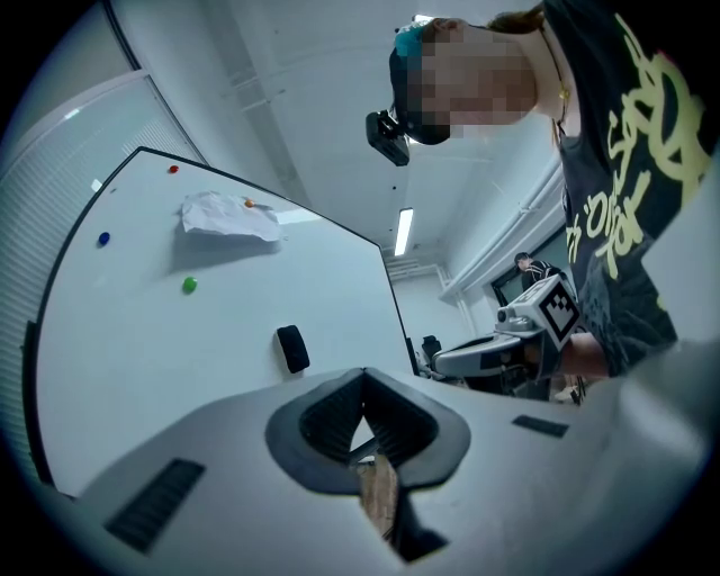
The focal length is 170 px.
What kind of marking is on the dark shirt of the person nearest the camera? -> Yellow graffiti-style lettering
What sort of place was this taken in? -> An indoor room with white walls, like an office or lab
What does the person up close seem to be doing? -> Working at a whiteboard with hand-held grippers
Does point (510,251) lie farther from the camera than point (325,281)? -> Yes
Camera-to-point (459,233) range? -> 3.30m
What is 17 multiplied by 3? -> 51
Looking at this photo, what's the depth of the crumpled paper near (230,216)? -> 0.40m
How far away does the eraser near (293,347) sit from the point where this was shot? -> 0.37m
